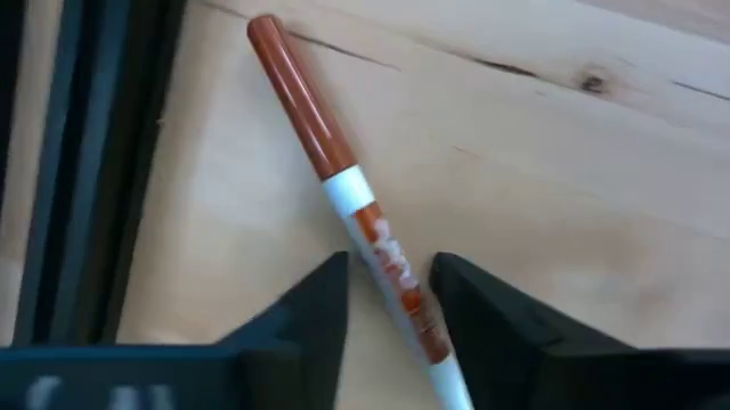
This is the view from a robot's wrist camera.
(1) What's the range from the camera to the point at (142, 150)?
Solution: 0.097 m.
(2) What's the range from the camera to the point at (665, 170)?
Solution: 0.074 m.
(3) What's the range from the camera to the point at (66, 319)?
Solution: 0.105 m.
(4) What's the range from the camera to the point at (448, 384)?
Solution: 0.094 m.
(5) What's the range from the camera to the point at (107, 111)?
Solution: 0.090 m.
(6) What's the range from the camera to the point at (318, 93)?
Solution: 0.083 m.
